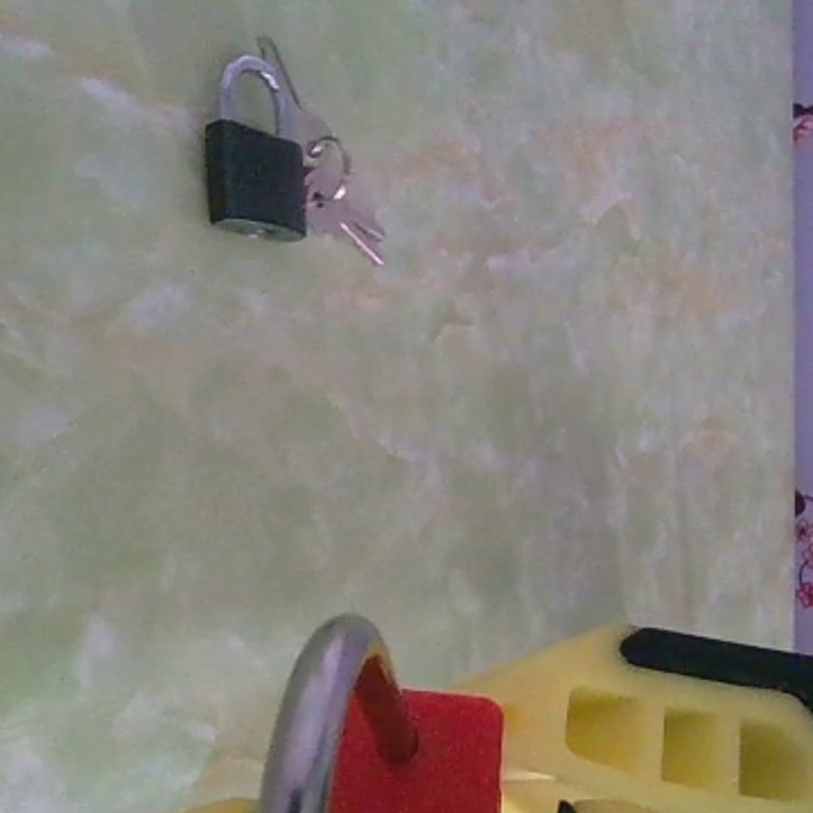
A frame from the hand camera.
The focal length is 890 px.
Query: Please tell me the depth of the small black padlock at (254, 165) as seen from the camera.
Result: 25 cm
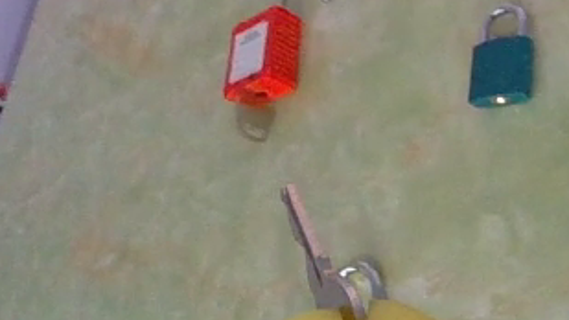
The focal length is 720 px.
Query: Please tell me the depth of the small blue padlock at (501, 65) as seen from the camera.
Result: 27 cm
